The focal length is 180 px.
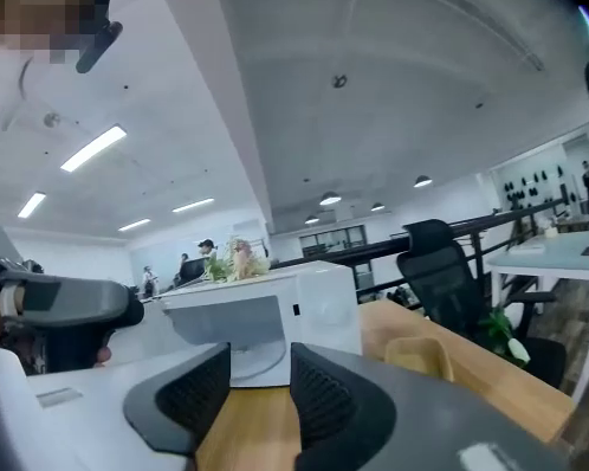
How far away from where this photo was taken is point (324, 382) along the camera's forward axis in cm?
6.5

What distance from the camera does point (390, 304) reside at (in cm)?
71.6

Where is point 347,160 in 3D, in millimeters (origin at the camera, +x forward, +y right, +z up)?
(4404, 1348, 1883)

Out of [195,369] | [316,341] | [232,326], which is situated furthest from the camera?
[232,326]

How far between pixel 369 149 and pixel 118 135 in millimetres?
4757

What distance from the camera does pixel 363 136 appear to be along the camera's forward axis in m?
3.64

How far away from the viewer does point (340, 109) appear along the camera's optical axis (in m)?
2.85

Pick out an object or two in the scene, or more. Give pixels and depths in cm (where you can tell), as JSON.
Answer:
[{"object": "office chair", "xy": [438, 265]}, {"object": "plate", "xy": [264, 367], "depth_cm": 34.3}]

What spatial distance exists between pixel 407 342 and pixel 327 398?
39.0 cm

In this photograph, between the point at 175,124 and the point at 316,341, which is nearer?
the point at 316,341

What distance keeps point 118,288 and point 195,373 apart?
3.24 inches

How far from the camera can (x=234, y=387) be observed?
1.028 ft

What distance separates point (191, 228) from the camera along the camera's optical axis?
183.20 inches

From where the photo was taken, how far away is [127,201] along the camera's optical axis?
327.3 cm

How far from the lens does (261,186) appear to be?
2.71 meters

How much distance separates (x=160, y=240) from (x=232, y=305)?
17.632 ft

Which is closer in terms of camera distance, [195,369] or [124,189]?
[195,369]

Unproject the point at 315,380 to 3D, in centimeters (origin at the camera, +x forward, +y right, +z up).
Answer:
(7.1, 1.3, -7.0)
